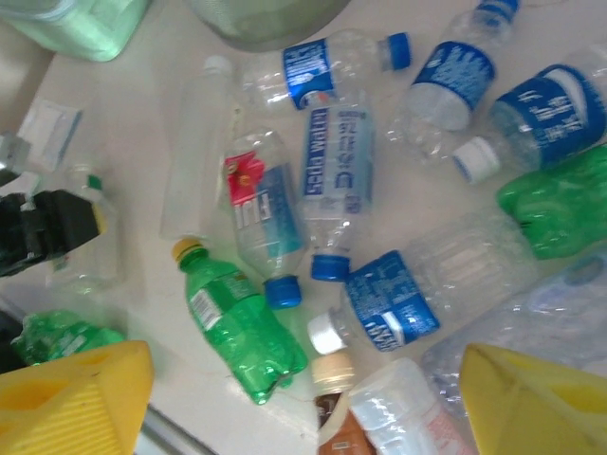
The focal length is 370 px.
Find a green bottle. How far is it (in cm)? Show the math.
Location: (262, 354)
Endpoints: (204, 336), (259, 294)
Apparent span = sqrt((259 - 204)**2 + (336 - 294)**2) = 69 px
Physical span ~ 5.5 cm
Distance = focal length * physical span / apparent span = 370 * 5.5 / 69 = 29.5 cm
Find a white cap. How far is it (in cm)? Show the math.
Location: (477, 161)
Endpoints: (465, 143), (488, 177)
Apparent span = sqrt((488 - 465)**2 + (177 - 143)**2) = 41 px
Physical span ~ 3.0 cm
Distance = focal length * physical span / apparent span = 370 * 3.0 / 41 = 27.1 cm
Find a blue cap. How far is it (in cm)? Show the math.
Location: (283, 293)
Endpoints: (265, 297), (300, 289)
Apparent span = sqrt((300 - 265)**2 + (297 - 289)**2) = 36 px
Physical span ~ 2.9 cm
Distance = focal length * physical span / apparent span = 370 * 2.9 / 36 = 29.8 cm
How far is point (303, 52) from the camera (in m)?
0.330
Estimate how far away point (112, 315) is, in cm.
41.8
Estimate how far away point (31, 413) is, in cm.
6.0
